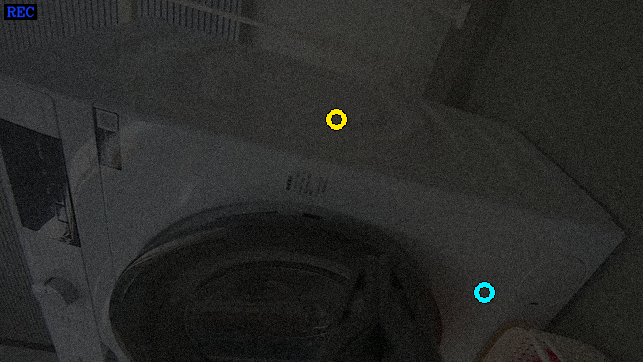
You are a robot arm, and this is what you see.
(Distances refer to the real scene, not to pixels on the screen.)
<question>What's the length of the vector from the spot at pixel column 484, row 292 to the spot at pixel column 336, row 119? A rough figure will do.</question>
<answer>35 cm</answer>
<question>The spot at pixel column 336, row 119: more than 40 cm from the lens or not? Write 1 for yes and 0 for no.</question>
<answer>1</answer>
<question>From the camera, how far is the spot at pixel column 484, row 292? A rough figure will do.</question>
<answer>52 cm</answer>
